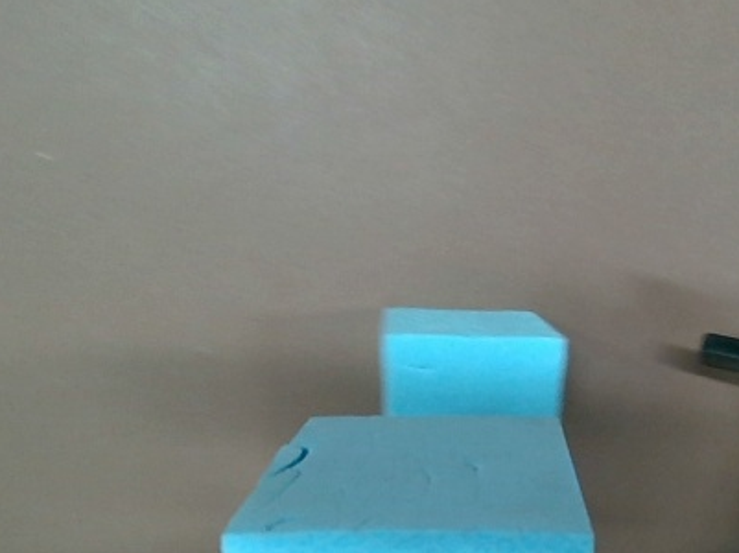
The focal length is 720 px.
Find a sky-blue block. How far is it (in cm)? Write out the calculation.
Position in the image: (448, 360)
Endpoints: (380, 362), (566, 362)
Size in pixels = 566 - 380 = 186 px
Physical size: about 4.9 cm
Distance from the camera = focal length * physical size / size in pixels = 720 * 4.9 / 186 = 19.0 cm
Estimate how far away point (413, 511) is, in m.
0.118
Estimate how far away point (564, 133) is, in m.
0.272
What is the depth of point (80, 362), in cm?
26.7
